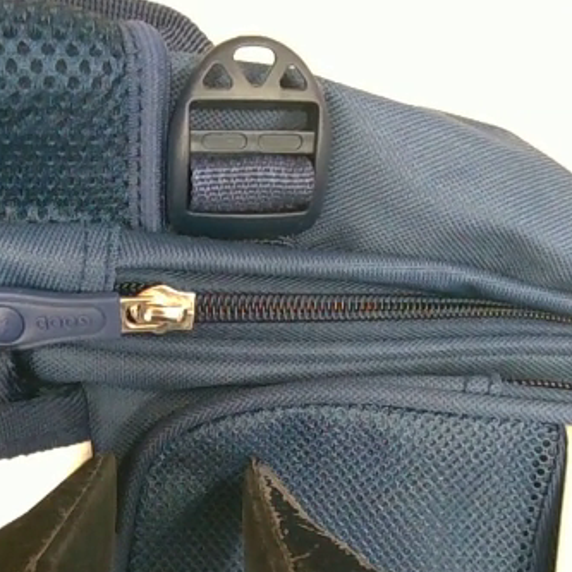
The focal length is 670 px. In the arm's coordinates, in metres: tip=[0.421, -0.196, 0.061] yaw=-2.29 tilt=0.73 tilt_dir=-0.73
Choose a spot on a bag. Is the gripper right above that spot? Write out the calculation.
Bag: at (19, 177)
Where the gripper would land: (178, 473)
Gap right in the picture ≈ -0.033 m
Gap up in the picture ≈ 0.063 m
Picture right, in the arm's axes = (cos(yaw), sin(yaw)) = (cos(-2.29), sin(-2.29)) = (-0.659, -0.752)
Picture up, in the arm's axes = (-sin(yaw), cos(yaw)) = (0.752, -0.659)
Move = gap right × picture right + gap up × picture up = -0.033 × (-0.659, -0.752) + 0.063 × (0.752, -0.659) = (0.069, -0.017) m
Target = tip + move = (0.421, -0.196) + (0.069, -0.017) = (0.490, -0.213) m
Distance to move = √(0.069² + (-0.017)²) = 0.071 m
Lined up (within 0.02 m)? 0.071 ≥ 0.02, so no
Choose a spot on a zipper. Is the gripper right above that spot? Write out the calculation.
Zipper: at (7, 318)
Where the gripper would land: (178, 473)
Gap right in the picture ≈ -0.035 m
Gap up in the picture ≈ 0.035 m
Picture right, in the arm's axes = (cos(yaw), sin(yaw)) = (cos(-2.29), sin(-2.29)) = (-0.659, -0.752)
Picture up, in the arm's axes = (-sin(yaw), cos(yaw)) = (0.752, -0.659)
Move = gap right × picture right + gap up × picture up = -0.035 × (-0.659, -0.752) + 0.035 × (0.752, -0.659) = (0.049, 0.003) m
Target = tip + move = (0.421, -0.196) + (0.049, 0.003) = (0.470, -0.193) m
Distance to move = √(0.049² + 0.003²) = 0.049 m
Lined up (within 0.02 m)? 0.049 ≥ 0.02, so no
